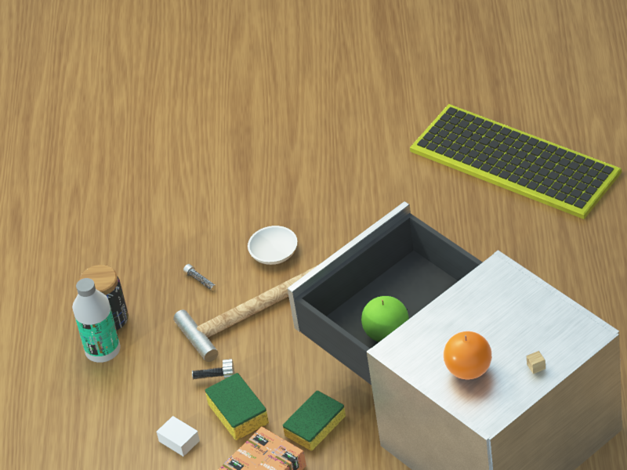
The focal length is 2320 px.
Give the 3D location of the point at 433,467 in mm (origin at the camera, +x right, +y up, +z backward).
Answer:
(186, -359, -3573)

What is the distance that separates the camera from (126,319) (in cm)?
392.7

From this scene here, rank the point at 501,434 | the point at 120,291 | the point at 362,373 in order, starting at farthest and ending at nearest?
the point at 120,291, the point at 362,373, the point at 501,434

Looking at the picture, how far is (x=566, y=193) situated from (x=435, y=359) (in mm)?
627

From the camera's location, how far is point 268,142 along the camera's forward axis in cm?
421.0

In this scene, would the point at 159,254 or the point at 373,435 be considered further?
the point at 159,254

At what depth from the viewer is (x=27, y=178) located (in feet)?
13.83

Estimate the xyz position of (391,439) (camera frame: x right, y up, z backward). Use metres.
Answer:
(0.123, -0.322, -3.638)

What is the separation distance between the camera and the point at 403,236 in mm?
3768

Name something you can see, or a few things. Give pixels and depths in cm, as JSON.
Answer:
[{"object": "cube", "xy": [535, 362], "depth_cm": 344.2}, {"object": "bottle", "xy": [95, 323], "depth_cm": 381.0}]

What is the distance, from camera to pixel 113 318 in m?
3.86

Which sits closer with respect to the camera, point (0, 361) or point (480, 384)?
point (480, 384)

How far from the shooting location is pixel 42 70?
4.42m

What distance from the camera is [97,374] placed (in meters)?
3.86

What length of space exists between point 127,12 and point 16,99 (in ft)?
0.98

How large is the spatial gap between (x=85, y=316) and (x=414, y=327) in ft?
1.92

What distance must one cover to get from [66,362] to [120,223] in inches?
12.91

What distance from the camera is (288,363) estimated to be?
3.83 metres
